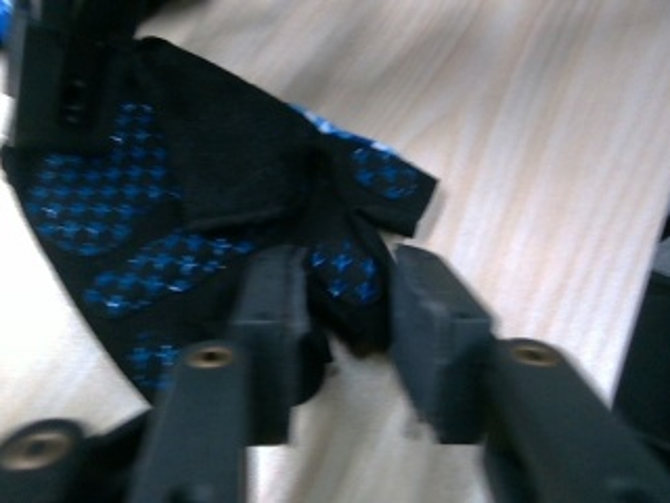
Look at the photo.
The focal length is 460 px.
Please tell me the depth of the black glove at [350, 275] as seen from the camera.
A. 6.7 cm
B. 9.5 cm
B
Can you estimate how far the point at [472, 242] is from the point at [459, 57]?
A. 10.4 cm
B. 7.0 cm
B
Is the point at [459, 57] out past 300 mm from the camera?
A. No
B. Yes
A
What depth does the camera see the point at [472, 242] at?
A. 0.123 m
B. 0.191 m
A
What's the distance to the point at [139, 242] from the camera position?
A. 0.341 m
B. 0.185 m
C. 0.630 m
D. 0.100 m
D
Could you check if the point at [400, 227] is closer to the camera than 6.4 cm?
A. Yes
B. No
B
